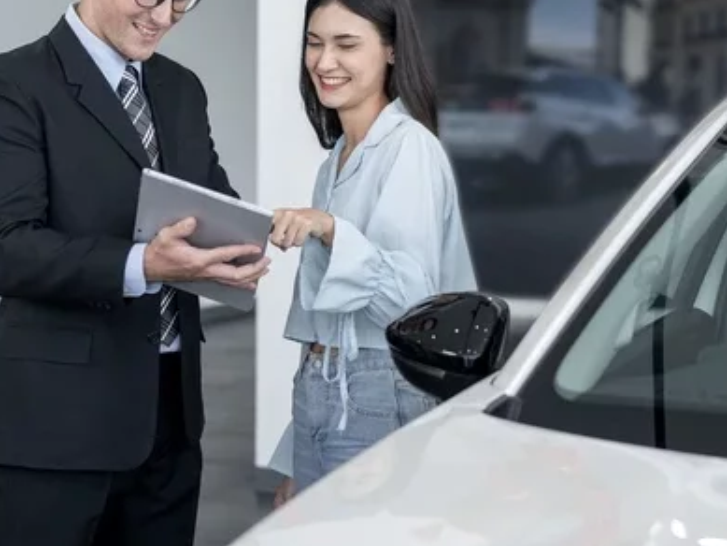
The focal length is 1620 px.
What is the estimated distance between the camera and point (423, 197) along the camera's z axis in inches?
101

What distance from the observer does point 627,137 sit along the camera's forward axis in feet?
35.3

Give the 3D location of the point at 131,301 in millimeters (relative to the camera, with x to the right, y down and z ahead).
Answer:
(-347, 43, 2440)

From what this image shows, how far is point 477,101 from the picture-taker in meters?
11.1

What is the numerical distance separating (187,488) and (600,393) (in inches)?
37.3

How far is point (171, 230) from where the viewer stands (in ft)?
7.38

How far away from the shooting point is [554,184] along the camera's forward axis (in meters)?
11.0

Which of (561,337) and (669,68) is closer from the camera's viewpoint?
(561,337)

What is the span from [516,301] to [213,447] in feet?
15.0

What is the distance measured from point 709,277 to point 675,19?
879cm

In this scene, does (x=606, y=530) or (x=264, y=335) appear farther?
(x=264, y=335)

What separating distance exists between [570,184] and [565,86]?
2.16 ft

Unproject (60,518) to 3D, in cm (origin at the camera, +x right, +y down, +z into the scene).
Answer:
(-45, 36, 242)

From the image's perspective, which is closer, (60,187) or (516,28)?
(60,187)

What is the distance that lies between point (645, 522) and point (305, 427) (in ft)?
3.91

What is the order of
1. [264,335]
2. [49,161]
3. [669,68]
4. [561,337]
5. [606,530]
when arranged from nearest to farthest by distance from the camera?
[606,530] < [561,337] < [49,161] < [264,335] < [669,68]

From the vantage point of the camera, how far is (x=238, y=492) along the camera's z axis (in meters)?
6.00

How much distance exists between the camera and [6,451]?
239cm

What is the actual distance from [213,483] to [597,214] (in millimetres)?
5367

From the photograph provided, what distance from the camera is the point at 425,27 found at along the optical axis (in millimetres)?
11093

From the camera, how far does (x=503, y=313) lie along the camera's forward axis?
2105mm

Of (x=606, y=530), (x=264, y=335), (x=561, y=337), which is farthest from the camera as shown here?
(x=264, y=335)

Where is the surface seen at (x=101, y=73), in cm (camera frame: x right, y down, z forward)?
(-39, -30, 243)
